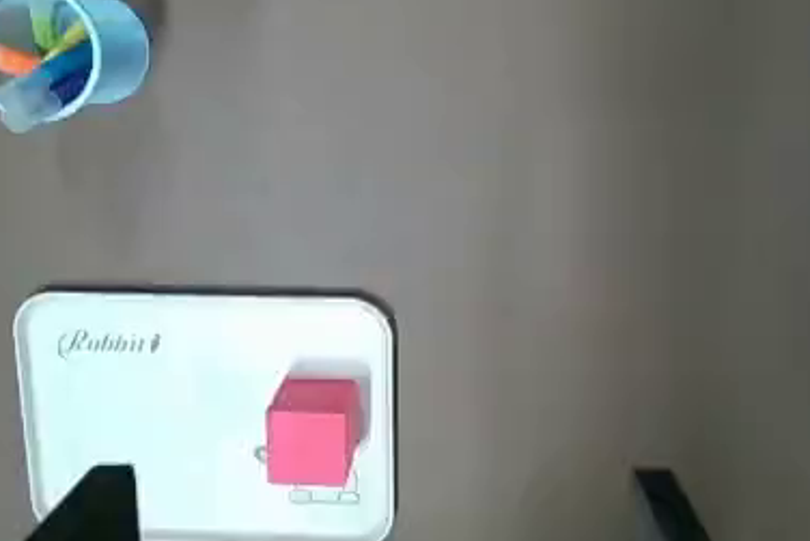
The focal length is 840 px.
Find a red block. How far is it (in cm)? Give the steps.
Pixel: (315, 412)
Edge pixels: (314, 380), (314, 483)
Size in pixels = 483 - 380 = 103 px
Actual size ~ 7.8 cm
Depth = focal length * actual size / size in pixels = 840 * 7.8 / 103 = 63.6 cm
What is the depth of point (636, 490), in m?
0.138
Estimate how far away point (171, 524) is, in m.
0.709
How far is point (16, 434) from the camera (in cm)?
69.9
